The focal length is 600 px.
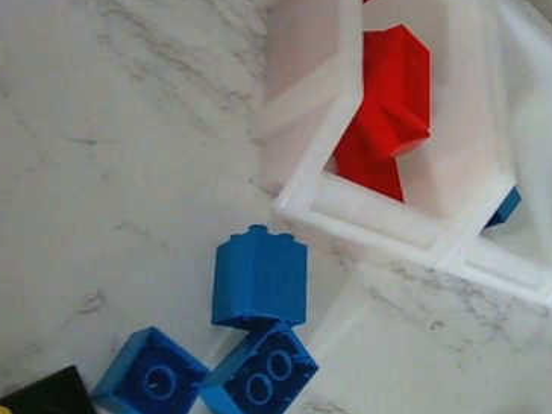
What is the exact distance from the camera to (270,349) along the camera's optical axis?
265 millimetres

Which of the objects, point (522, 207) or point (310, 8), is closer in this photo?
point (310, 8)

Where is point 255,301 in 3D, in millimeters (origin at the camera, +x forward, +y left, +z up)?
(254, 9, -41)

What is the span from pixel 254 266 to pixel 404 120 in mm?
123

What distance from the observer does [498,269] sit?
0.371m

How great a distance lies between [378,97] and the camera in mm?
311

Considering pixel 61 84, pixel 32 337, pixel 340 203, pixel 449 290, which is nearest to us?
pixel 32 337

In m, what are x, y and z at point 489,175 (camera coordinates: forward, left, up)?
(0.324, -0.118, 0.017)

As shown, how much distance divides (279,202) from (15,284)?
118 millimetres

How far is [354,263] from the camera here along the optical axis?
0.345 m

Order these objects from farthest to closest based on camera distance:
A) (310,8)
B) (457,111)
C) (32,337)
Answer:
(457,111)
(310,8)
(32,337)

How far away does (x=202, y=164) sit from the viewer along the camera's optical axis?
29.9cm

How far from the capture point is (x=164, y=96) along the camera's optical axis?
0.299 m

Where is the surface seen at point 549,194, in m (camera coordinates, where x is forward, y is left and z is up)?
(0.423, -0.200, 0.009)

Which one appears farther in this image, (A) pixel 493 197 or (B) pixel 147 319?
(A) pixel 493 197

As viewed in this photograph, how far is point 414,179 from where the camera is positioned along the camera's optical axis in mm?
365

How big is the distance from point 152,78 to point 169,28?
0.033 metres

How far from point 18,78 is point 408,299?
24.5 centimetres

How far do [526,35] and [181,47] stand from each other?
0.247 m

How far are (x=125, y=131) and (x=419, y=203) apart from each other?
17.6 cm

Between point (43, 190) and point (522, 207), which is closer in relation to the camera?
point (43, 190)

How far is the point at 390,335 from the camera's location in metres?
0.345

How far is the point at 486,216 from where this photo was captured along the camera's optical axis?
0.334 m
